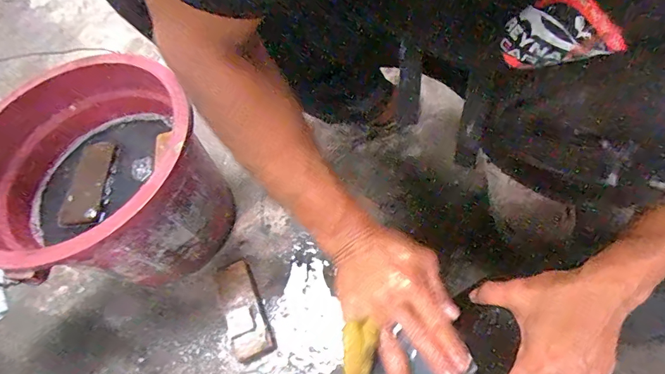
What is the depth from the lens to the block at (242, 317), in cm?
55.1
